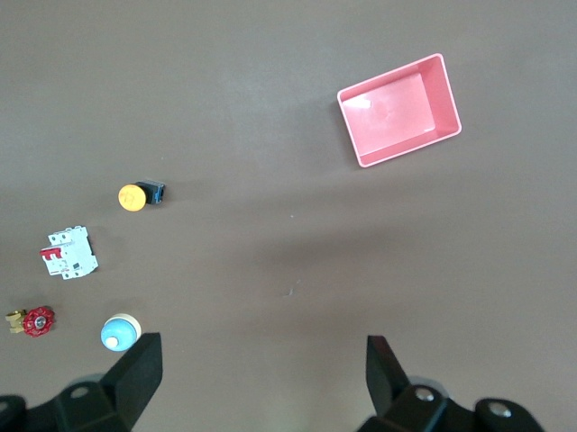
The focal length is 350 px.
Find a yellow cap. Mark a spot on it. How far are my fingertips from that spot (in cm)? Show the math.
Where the fingertips would meet: pixel (267, 344), depth ~ 16.4 cm
Yellow cap: pixel (131, 195), depth ~ 49.4 cm
Ahead = object depth - fingertip depth = 49.4 - 16.4 = 33.0 cm
Right of the fingertips ~ -21.6 cm
Down from the fingertips ~ -9.1 cm
Distance = sqrt(ahead**2 + right**2 + down**2) = sqrt(33.0**2 + (-21.6)**2 + (-9.1)**2) = 40.5 cm
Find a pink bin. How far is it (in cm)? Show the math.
Position in the image: (399, 112)
Edge pixels: (348, 129), (451, 92)
Apparent span = sqrt((451 - 348)**2 + (129 - 92)**2) = 109 px
Actual span ~ 15.1 cm
Distance from the camera = focal length * actual span / apparent span = 350 * 15.1 / 109 = 48.5 cm
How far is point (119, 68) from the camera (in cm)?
53.1
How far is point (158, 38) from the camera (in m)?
0.519
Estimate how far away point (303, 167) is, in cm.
55.5
